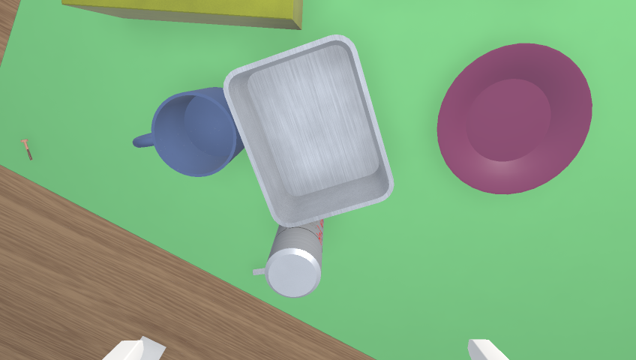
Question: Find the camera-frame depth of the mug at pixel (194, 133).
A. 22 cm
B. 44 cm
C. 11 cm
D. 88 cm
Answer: B.

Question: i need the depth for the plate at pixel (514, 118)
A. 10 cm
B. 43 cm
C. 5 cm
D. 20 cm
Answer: B.

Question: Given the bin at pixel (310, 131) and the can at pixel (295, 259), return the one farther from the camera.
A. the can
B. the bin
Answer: B.

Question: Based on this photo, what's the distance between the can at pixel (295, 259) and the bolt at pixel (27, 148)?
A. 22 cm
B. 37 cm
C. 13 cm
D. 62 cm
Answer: B.

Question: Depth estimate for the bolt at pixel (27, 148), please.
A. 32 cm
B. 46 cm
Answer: B.

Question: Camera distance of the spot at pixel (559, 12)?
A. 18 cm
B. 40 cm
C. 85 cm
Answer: B.

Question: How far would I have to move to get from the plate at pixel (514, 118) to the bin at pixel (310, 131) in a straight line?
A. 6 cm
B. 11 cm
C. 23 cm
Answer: C.

